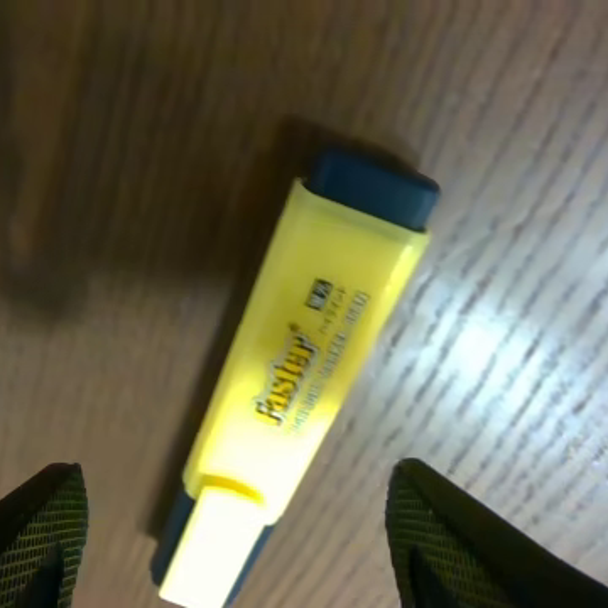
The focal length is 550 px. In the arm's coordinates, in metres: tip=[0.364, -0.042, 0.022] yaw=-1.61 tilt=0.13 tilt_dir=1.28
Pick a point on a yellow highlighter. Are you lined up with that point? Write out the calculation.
Yellow highlighter: pixel (308, 362)
Going straight down, the gripper lands at: (243, 433)
Gap right in the picture ≈ 0.012 m
Gap up in the picture ≈ 0.017 m
Picture right, in the arm's axes = (cos(yaw), sin(yaw)) = (cos(-1.61), sin(-1.61)) = (-0.039, -0.999)
Picture up, in the arm's axes = (-sin(yaw), cos(yaw)) = (0.999, -0.039)
Move = gap right × picture right + gap up × picture up = 0.012 × (-0.039, -0.999) + 0.017 × (0.999, -0.039) = (0.017, -0.013) m
New position = tip + move = (0.364, -0.042) + (0.017, -0.013) = (0.381, -0.055) m
Distance to move = √(0.017² + (-0.013)²) = 0.021 m
Lined up (within 0.02 m)? 0.021 ≥ 0.02, so no
